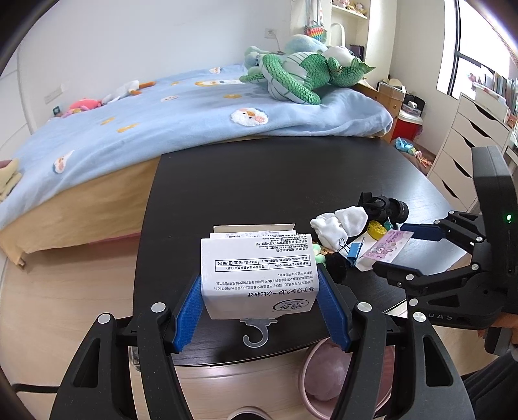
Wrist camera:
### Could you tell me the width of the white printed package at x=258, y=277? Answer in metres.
I'd put it at 0.063 metres.

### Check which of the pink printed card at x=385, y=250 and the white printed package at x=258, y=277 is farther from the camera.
It's the pink printed card.

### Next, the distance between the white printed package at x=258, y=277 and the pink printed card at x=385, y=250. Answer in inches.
6.0 inches

